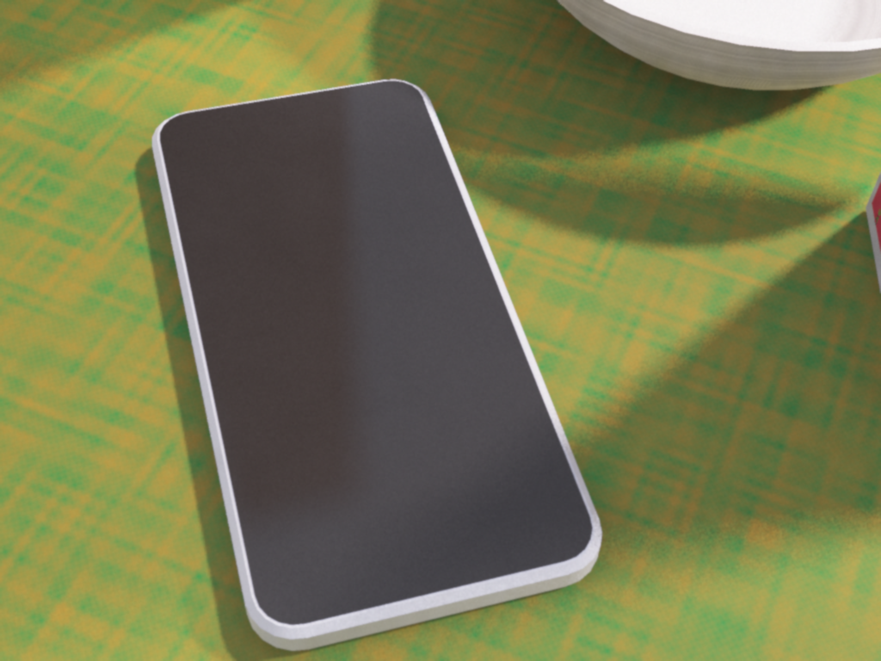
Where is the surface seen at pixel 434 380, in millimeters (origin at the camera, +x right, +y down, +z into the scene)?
(-1, 11, 271)

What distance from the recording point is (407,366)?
273mm

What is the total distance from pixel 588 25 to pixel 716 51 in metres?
0.040

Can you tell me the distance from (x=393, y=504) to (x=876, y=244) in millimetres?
136

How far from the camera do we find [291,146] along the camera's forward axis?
0.313 m

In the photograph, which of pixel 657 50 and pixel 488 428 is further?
pixel 657 50

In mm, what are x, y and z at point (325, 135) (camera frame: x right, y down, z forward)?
(-28, -48, 316)

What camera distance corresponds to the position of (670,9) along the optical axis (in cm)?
35.7

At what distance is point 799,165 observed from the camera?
326 mm

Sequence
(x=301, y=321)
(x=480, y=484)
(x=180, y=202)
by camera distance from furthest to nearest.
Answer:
(x=180, y=202), (x=301, y=321), (x=480, y=484)

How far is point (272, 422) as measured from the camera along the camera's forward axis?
263 mm

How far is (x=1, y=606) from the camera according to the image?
245 millimetres

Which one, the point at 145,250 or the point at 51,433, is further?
the point at 145,250

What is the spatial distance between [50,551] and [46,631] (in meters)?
0.017

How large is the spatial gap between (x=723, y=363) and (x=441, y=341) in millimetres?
63

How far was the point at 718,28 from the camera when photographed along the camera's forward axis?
13.89 inches

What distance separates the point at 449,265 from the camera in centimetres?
29.1
